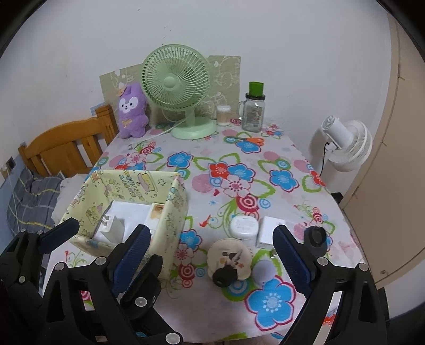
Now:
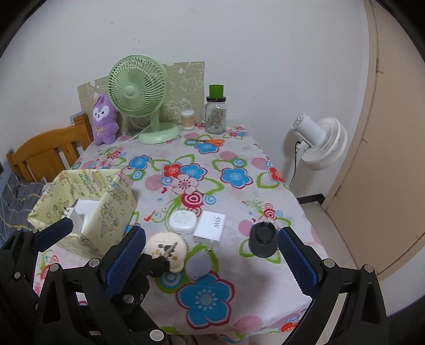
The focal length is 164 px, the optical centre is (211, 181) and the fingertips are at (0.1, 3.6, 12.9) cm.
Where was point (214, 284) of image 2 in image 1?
[279, 287]
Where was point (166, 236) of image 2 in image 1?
[230, 243]
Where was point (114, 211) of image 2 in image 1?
[174, 220]
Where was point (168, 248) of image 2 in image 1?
[234, 256]
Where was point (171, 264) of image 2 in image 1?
[239, 272]
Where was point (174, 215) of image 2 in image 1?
[235, 221]
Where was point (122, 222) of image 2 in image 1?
[178, 230]
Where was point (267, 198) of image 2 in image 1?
[314, 202]
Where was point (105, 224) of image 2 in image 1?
[168, 236]
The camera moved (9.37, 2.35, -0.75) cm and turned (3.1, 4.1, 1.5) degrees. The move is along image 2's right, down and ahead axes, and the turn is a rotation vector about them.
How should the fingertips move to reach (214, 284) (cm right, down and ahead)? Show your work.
In image 1: (279, 287)
Lens distortion: too large to triangulate
Depth ~ 21.2 cm
Right of the camera ~ 0.5 cm
Down from the camera ~ 15.5 cm
Offset = (right, down, depth) - fingertips = (0.5, 15.5, 21.2) - (0.1, 3.6, 12.9) = (0.4, 11.9, 8.3) cm
Is that point where the fingertips would close? no
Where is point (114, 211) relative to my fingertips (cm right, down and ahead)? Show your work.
In image 1: (174, 220)
Lens distortion: too large to triangulate
Depth ~ 24.0 cm
Right of the camera ~ -16.4 cm
Down from the camera ~ 5.1 cm
Offset = (right, down, depth) - fingertips = (-16.4, 5.1, 24.0) - (0.1, 3.6, 12.9) = (-16.5, 1.5, 11.1) cm
Is that point where the fingertips would close? no
